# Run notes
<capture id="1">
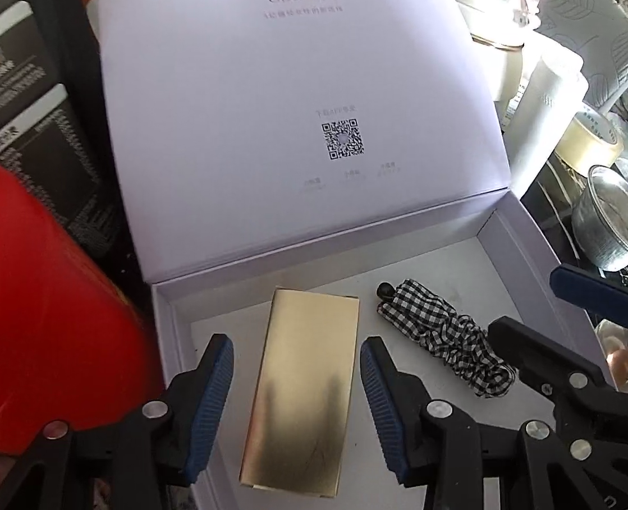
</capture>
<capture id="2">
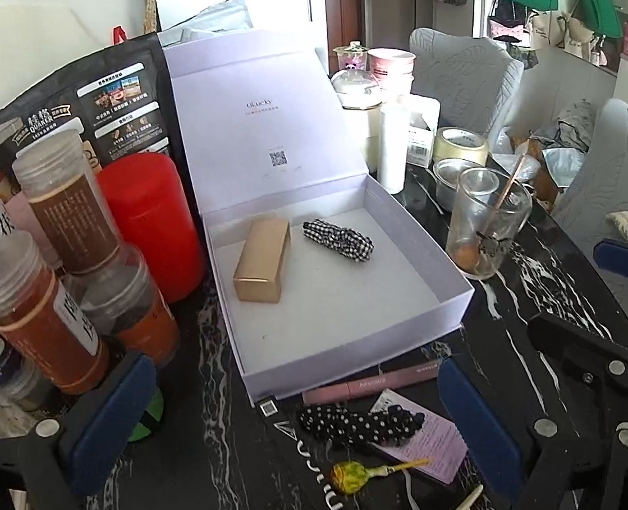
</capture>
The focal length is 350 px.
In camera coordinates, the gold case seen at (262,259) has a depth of 358 mm.
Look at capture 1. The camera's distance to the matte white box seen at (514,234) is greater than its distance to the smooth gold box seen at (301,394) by 53 mm.
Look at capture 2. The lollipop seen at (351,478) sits 214 mm from the camera.
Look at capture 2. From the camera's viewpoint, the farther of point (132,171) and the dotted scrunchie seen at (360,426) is point (132,171).
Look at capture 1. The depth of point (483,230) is 230 mm.
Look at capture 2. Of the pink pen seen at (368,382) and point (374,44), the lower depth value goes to the pink pen seen at (368,382).
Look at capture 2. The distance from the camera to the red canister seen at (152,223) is 295 mm.
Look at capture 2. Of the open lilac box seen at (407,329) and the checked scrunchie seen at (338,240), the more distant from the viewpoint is the checked scrunchie.
